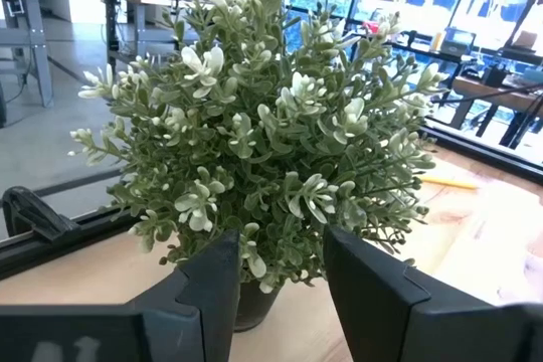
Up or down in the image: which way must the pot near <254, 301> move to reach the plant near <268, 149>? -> up
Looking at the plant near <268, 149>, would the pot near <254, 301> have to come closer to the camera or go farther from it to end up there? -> closer
